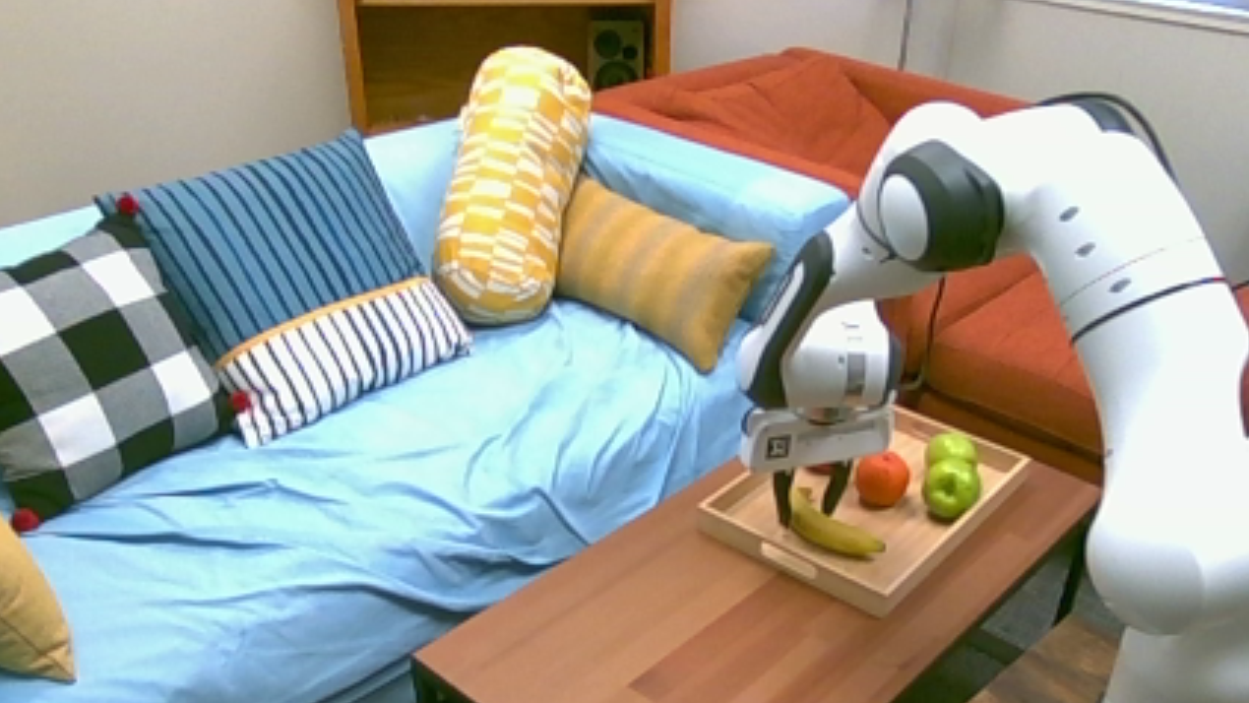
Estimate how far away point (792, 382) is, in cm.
126.1
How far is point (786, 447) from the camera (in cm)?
144.3
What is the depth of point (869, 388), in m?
1.287
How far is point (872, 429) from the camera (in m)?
1.475
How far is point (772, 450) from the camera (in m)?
1.438
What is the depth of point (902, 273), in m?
1.102
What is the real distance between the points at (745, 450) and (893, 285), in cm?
37.3
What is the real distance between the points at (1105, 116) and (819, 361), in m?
0.415
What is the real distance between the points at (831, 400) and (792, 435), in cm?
15.5
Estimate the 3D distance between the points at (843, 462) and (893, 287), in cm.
40.1
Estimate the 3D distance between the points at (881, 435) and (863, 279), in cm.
39.3
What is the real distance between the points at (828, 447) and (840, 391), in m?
0.190
